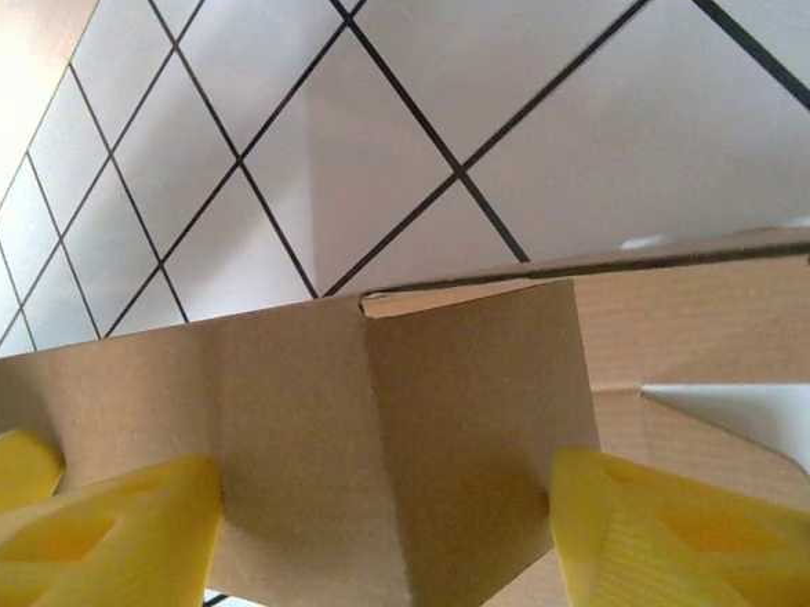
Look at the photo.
### The paper box @ 342,443: nearer than 0.009 m to the end effector's fingertips?
no

